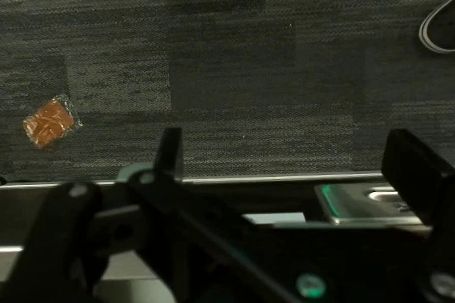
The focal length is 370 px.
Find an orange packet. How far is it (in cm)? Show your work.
Position in the image: (49, 122)
Endpoints: (40, 106), (61, 138)
Span in the image = √((61 - 40)² + (138 - 106)²) = 38 px
Real span ≈ 11.9 cm
Distance from the camera = focal length · real span / span in the image = 370 · 11.9 / 38 = 115.9 cm
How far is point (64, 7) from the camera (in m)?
1.105
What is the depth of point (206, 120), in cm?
109.8
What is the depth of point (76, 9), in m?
1.101
